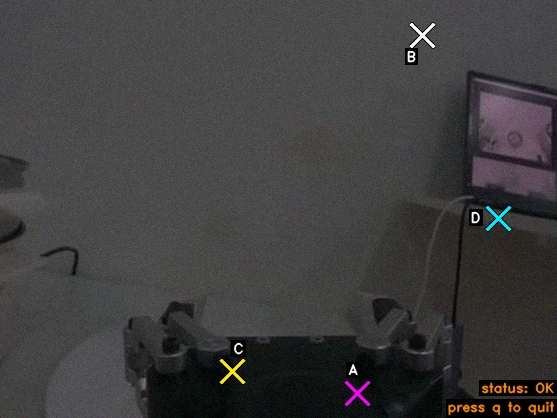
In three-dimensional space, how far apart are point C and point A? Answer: 1.9 inches
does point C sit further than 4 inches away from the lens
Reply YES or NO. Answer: YES
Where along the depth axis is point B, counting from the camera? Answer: 29.2 inches
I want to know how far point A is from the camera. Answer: 5.2 inches
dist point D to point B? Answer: 17.1 inches
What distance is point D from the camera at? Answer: 19.1 inches
